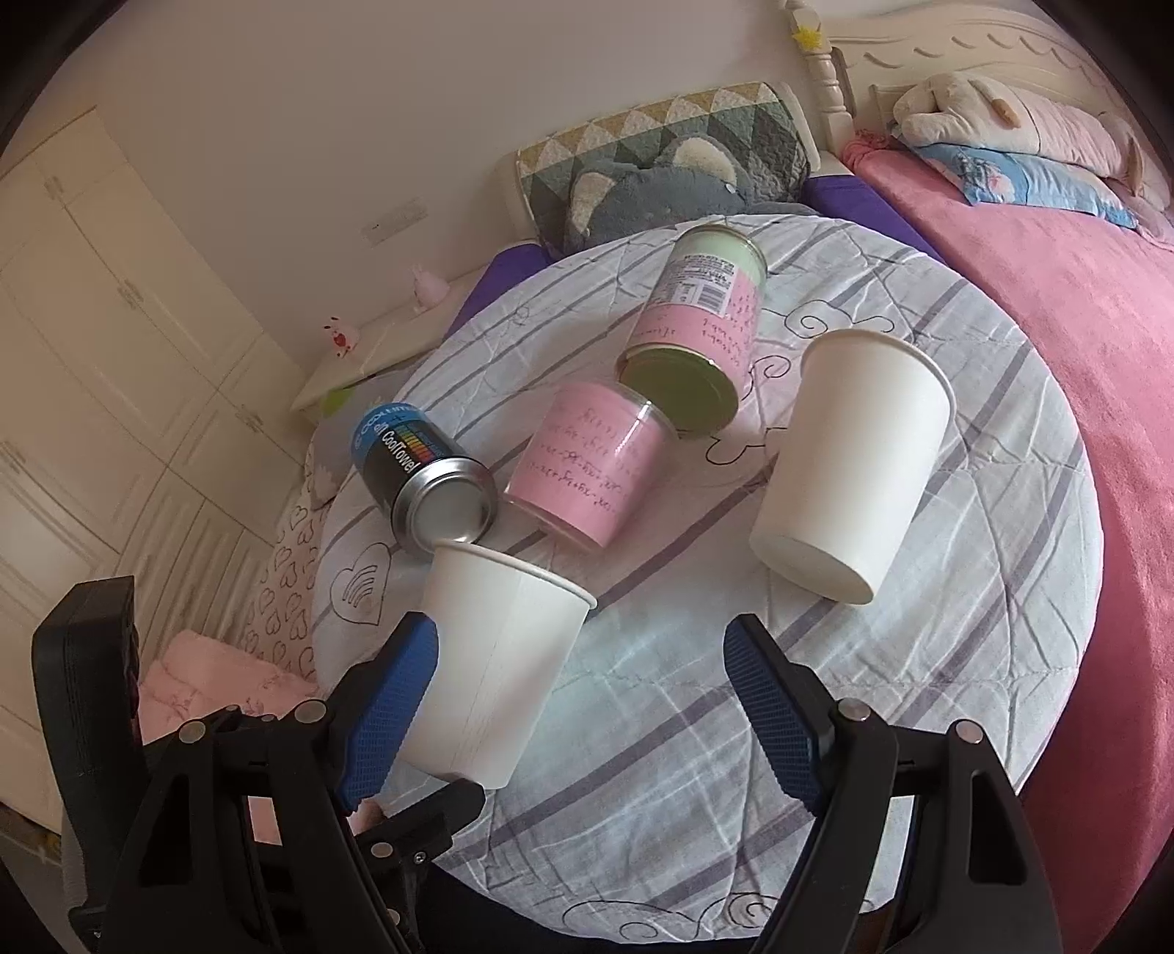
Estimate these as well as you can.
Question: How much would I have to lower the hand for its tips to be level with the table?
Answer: 6.4 cm

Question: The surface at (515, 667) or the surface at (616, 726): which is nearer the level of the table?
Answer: the surface at (616, 726)

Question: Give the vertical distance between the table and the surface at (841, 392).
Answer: 6.0 cm

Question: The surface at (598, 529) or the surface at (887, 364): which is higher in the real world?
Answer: the surface at (887, 364)

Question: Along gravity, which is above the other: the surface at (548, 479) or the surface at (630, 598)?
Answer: the surface at (548, 479)

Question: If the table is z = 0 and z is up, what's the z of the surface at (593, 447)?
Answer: 4.7 cm

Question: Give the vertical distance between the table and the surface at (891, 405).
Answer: 5.9 cm

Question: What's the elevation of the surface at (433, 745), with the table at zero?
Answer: 4.7 cm

